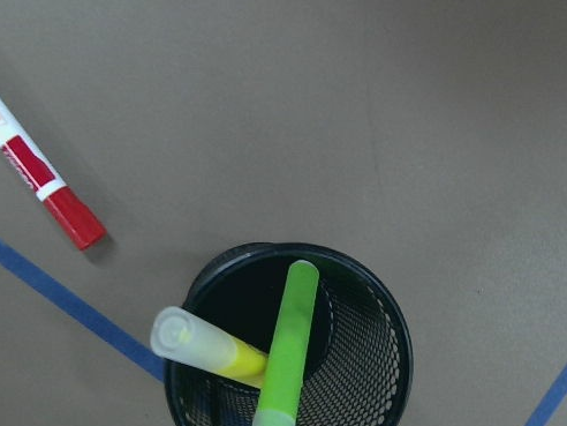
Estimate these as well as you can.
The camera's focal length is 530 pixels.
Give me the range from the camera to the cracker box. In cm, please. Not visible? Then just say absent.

absent

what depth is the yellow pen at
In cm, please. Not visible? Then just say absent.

The depth is 16.7 centimeters.

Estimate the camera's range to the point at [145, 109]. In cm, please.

About 26.6 centimeters from the camera.

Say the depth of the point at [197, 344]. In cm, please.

It's about 16.0 centimeters away.

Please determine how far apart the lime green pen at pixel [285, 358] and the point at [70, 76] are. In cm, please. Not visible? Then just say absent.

They're about 17.7 centimeters apart.

